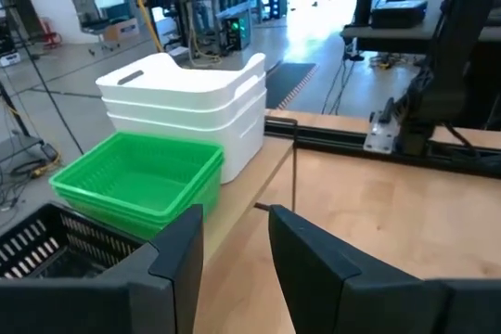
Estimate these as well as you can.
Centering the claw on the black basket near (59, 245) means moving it 0.167 meters to the left and 0.125 meters down.
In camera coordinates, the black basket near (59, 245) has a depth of 0.311 meters.
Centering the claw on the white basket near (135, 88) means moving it 0.095 meters to the left and 0.026 meters up.
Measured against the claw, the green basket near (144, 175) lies left.
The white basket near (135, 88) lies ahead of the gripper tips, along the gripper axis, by 0.258 meters.
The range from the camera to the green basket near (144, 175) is 0.383 meters.
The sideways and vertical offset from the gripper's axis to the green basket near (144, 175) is 0.094 meters to the left and 0.082 meters down.
